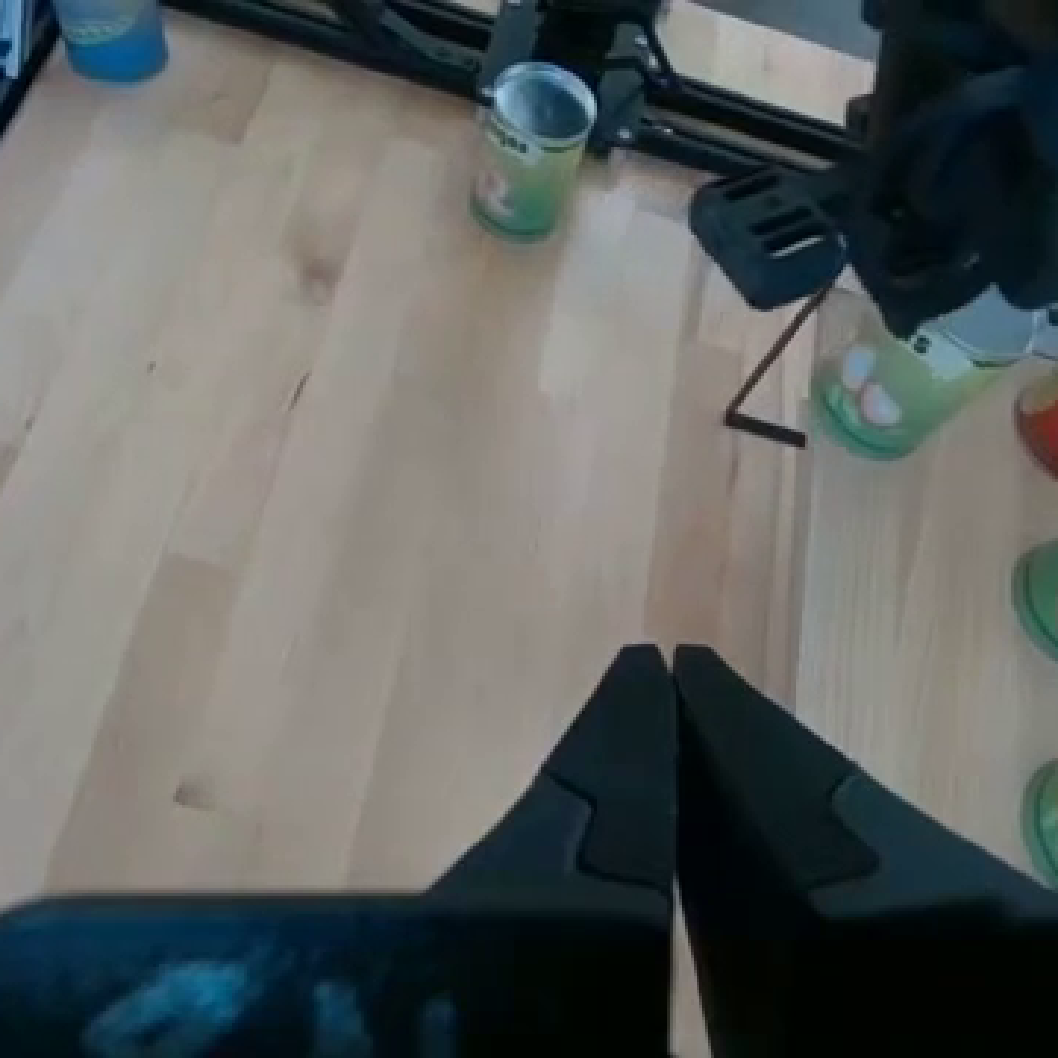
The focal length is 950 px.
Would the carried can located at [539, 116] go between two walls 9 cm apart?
Yes.
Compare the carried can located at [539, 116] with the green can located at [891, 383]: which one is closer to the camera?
green can
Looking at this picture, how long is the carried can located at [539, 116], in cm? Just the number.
11.8
